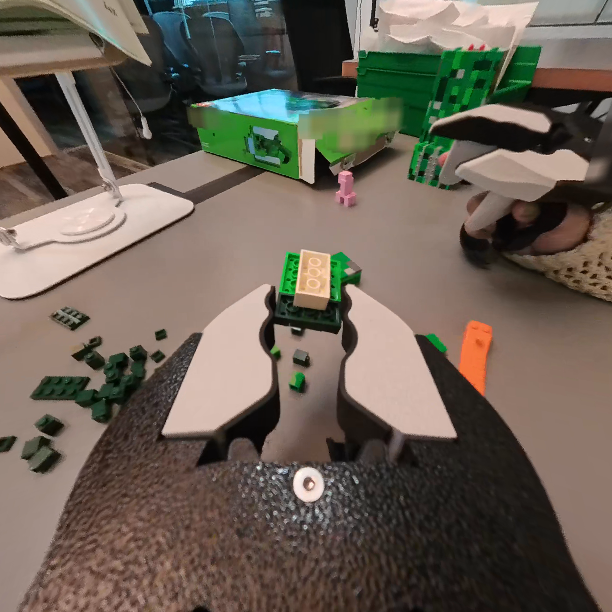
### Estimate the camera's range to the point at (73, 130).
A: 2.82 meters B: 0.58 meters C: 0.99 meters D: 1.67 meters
A

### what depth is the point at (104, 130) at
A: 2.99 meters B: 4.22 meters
A

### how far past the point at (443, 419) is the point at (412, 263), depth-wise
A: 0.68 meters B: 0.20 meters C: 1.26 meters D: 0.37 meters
B

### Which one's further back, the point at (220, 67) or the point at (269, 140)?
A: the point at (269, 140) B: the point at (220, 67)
B

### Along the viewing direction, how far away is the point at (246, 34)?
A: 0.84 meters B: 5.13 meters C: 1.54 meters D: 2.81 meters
D

